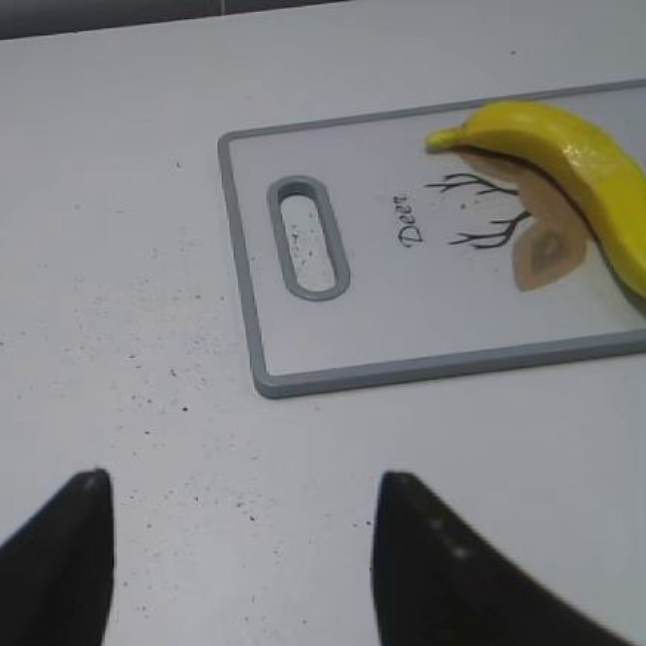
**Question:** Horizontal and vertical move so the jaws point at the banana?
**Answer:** The move is 19.3 centimetres to the right and 2.9 centimetres up.

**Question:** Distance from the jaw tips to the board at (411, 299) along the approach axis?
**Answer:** Looks like 30.6 centimetres.

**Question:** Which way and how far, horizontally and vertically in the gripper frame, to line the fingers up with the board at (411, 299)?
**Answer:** The in-plane displacement from the gripper axis to the board at (411, 299) amounts to 10.2 centimetres to the right and 5.8 centimetres down.

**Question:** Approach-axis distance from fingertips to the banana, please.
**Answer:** 38.2 centimetres from the fingertips.

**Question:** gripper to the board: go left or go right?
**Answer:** Looks like right.

